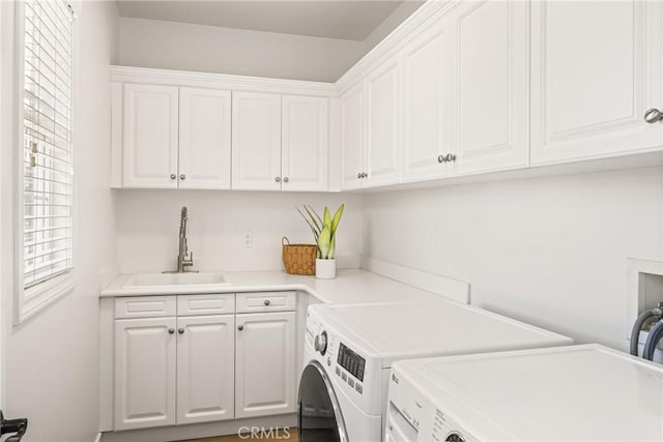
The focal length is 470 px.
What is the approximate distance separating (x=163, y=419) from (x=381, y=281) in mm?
1450

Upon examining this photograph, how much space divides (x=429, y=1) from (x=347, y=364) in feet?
4.71

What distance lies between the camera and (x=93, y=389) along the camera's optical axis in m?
2.30

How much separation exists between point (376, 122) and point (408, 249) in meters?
0.77

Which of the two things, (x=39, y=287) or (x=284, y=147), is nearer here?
(x=39, y=287)

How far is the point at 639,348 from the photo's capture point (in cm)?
130

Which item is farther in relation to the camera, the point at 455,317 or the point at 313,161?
the point at 313,161

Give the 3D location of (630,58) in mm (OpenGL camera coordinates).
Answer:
(685, 373, -1072)

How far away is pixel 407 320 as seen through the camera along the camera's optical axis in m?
1.68

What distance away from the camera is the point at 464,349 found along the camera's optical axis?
1351mm

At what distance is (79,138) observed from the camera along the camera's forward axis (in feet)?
6.38

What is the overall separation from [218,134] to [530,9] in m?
2.04

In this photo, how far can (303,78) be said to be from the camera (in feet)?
11.3

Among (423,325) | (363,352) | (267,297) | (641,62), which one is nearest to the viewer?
(641,62)

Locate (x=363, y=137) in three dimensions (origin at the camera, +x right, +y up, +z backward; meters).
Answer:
(0.19, 0.49, -2.75)

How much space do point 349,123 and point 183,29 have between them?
4.41 ft

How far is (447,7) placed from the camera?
1814mm

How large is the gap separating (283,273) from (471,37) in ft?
6.55

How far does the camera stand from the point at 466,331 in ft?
5.06

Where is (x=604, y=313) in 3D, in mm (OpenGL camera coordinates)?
(850, -287, -1457)

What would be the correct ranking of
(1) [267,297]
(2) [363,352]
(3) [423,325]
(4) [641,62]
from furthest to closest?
1. (1) [267,297]
2. (3) [423,325]
3. (2) [363,352]
4. (4) [641,62]

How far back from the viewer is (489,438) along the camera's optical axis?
2.68 feet

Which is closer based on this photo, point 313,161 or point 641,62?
point 641,62
